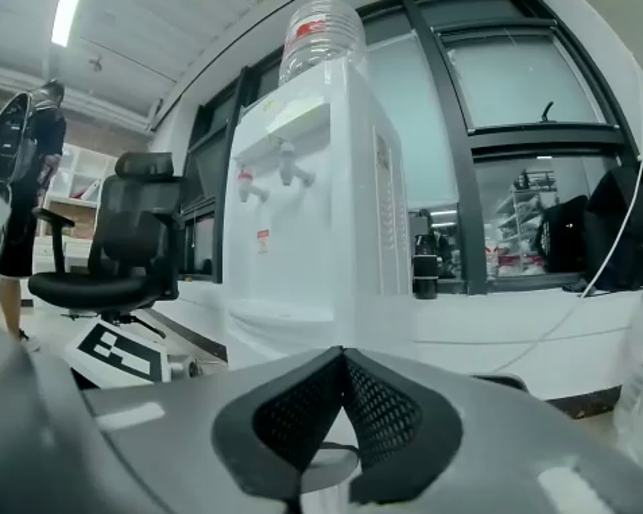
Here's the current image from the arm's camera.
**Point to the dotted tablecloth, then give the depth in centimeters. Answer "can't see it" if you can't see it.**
can't see it

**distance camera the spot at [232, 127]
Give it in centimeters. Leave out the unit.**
157.5

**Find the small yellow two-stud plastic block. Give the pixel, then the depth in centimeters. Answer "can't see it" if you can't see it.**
can't see it

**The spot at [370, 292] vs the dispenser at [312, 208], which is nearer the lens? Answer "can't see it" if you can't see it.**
spot at [370, 292]

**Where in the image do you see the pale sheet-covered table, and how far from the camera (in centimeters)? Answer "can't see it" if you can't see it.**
can't see it

